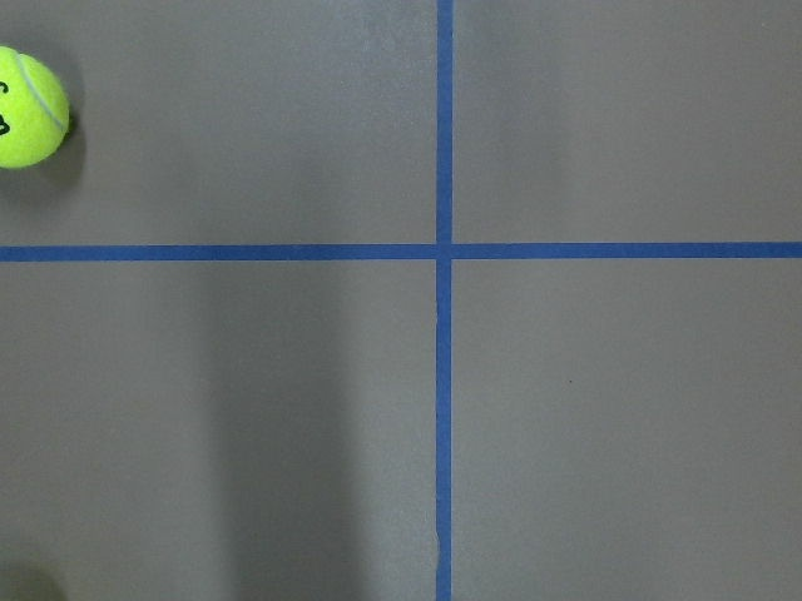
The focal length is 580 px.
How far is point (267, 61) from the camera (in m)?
0.372
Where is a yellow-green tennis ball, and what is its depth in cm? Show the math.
Location: (34, 105)
Edges: (34, 59), (34, 163)
Size in the image = 163 - 59 = 104 px
Actual size ≈ 5.8 cm
Depth = focal length · actual size / size in the image = 580 · 5.8 / 104 = 32.3 cm
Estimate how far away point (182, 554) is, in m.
0.379
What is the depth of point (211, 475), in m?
0.378
